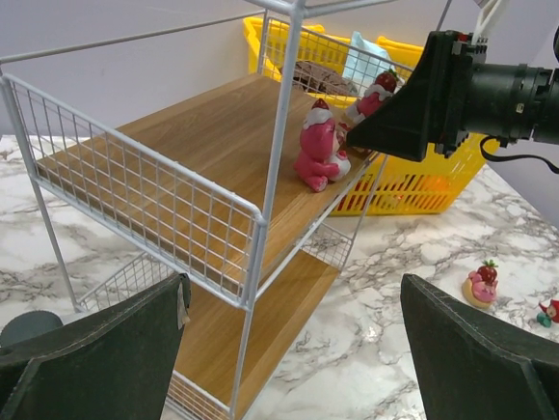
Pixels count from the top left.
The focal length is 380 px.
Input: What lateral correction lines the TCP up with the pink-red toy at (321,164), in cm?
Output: 1.6 centimetres right
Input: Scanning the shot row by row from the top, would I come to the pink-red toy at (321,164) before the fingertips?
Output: yes
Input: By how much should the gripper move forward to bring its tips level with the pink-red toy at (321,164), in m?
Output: about 0.164 metres
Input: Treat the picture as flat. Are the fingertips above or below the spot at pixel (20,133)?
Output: below
